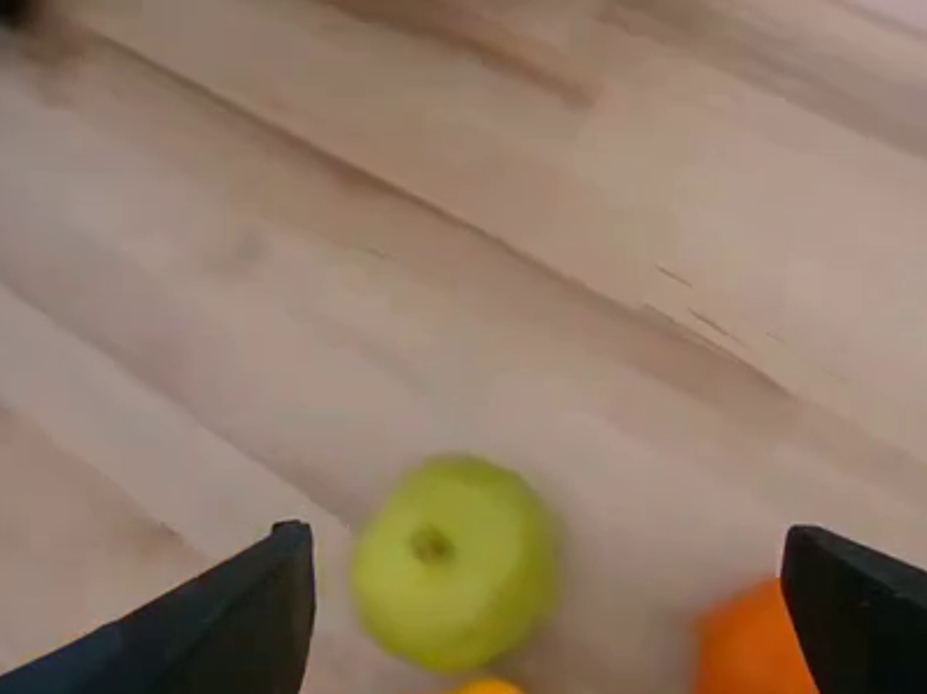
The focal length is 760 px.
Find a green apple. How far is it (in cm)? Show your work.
Position in the image: (455, 560)
Endpoints: (393, 652), (525, 481)
Span in pixels = sqrt((525 - 393)^2 + (652 - 481)^2) = 216 px
Physical span ≈ 7.3 cm
Depth = focal length * physical span / span in pixels = 760 * 7.3 / 216 = 25.7 cm
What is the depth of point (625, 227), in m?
0.32
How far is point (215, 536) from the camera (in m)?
0.33
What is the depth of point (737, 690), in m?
0.22
